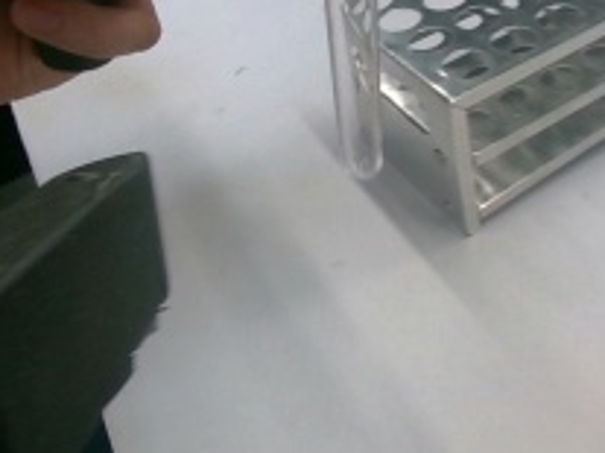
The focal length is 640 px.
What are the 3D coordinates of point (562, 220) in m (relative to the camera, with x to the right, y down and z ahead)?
(0.111, -0.002, 0.258)

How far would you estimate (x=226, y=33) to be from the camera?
0.45m

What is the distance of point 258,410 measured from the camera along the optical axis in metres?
0.24

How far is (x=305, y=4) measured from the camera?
45.3 centimetres

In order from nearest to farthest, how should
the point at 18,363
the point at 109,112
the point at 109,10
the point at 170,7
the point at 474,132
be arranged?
the point at 18,363
the point at 109,10
the point at 474,132
the point at 109,112
the point at 170,7

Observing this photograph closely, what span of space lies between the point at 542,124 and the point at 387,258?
0.09m

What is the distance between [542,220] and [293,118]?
0.513 feet

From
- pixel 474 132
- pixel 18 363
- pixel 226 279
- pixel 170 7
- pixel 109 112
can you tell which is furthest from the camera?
pixel 170 7

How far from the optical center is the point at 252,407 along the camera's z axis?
24.2 centimetres

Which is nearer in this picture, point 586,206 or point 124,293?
point 124,293

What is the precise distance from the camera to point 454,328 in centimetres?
23.9

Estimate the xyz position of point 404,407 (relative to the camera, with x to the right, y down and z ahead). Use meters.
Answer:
(0.036, 0.063, 0.224)

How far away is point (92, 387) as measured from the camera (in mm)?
79

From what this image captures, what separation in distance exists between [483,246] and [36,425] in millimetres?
217

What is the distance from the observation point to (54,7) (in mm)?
209

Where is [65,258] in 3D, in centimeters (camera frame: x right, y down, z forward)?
(-2.5, 0.3, 7.4)

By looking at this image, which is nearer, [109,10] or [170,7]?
[109,10]

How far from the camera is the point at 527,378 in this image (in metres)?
0.22

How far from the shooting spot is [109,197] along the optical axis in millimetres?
81

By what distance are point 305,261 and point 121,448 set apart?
3.86 inches

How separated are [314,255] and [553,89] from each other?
127 millimetres

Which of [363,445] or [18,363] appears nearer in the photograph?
[18,363]

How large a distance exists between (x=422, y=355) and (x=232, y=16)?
1.051 feet
